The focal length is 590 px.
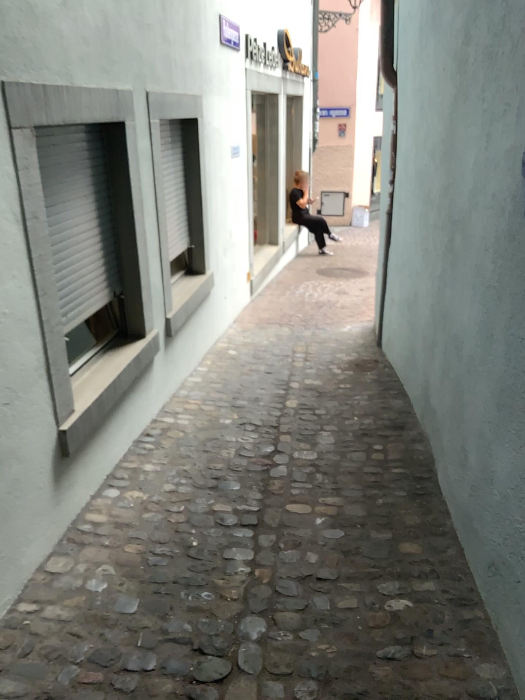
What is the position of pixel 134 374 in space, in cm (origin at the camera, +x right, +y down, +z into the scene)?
(-71, 18, 329)

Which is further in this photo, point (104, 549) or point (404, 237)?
point (404, 237)

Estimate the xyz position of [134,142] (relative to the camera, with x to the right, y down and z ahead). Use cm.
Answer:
(-69, -108, 317)

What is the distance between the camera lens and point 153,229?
3381mm

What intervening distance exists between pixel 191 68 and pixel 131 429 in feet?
8.36

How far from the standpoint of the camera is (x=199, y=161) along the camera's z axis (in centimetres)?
443

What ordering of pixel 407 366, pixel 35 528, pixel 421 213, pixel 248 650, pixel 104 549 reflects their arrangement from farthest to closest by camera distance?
pixel 407 366
pixel 421 213
pixel 104 549
pixel 35 528
pixel 248 650

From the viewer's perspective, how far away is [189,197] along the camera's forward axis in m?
4.43

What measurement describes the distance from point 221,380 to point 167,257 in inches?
39.8

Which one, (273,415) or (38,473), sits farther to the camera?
(273,415)

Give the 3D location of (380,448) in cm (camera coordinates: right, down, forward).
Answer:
(66, 59, 324)

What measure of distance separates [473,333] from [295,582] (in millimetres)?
1222

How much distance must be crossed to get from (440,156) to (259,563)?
214 cm

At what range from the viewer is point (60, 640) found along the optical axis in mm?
1966

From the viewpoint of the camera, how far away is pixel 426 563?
232cm

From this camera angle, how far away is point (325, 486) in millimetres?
2885

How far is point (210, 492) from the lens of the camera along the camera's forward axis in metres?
2.85

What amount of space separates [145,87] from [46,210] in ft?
3.78

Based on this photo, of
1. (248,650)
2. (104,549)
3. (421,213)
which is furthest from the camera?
(421,213)

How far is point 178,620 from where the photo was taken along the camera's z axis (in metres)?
2.06

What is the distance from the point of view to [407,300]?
399 centimetres

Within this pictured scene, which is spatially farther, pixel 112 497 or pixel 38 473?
pixel 112 497

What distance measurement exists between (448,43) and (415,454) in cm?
206
